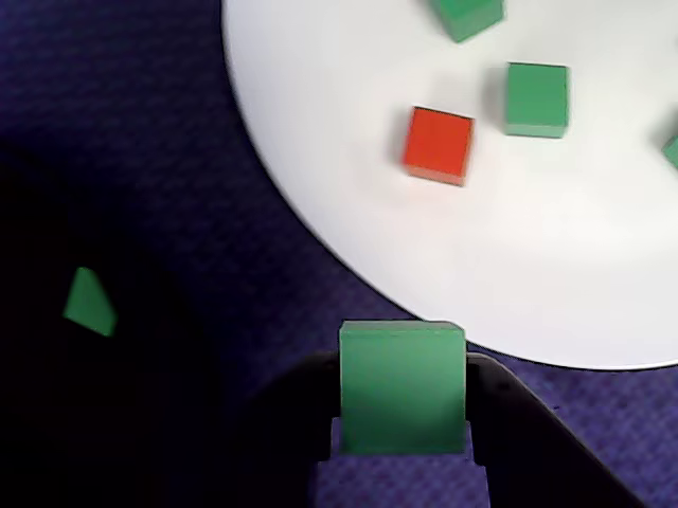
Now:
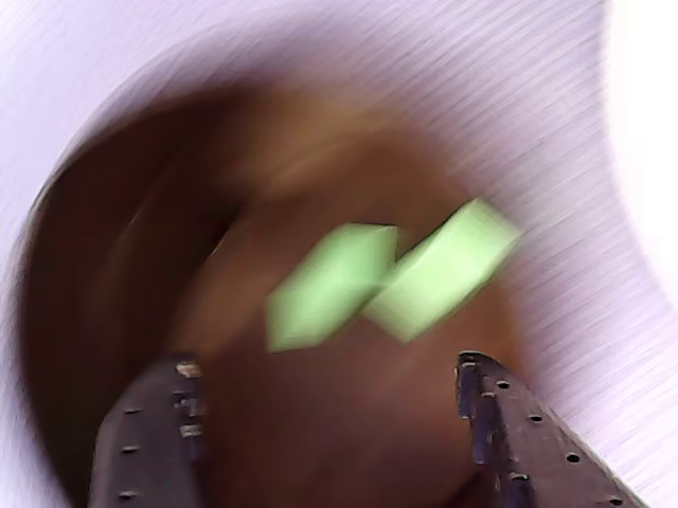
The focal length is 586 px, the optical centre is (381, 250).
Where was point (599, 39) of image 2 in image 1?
out of view
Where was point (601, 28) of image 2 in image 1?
out of view
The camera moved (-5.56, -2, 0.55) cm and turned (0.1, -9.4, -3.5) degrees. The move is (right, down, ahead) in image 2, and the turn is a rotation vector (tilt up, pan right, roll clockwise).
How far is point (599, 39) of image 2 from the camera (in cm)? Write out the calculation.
In image 1: out of view, so can't triangulate
Depth by eye ≈ 21.7 cm
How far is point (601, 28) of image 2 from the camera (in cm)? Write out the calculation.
In image 1: out of view, so can't triangulate
Depth by eye ≈ 21.7 cm
